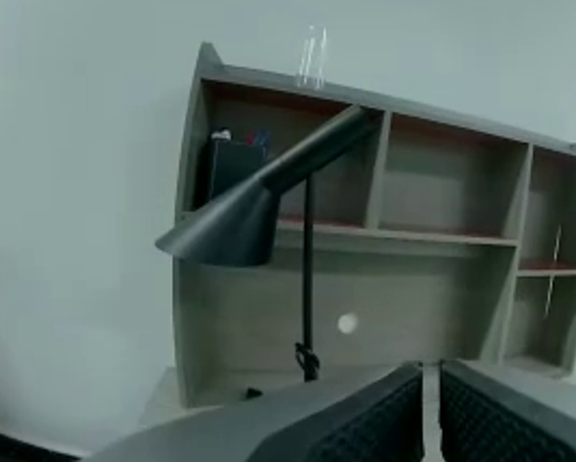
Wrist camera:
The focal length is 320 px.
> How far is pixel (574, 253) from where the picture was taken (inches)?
approximately 23.3 inches
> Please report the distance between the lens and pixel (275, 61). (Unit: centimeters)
approximately 64.2 centimeters
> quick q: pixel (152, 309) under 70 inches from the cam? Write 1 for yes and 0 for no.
1
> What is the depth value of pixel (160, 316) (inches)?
approximately 28.4 inches
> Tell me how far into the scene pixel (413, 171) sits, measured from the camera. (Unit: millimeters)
approximately 642 millimeters
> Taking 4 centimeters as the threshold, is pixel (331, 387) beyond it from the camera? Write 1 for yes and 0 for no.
1
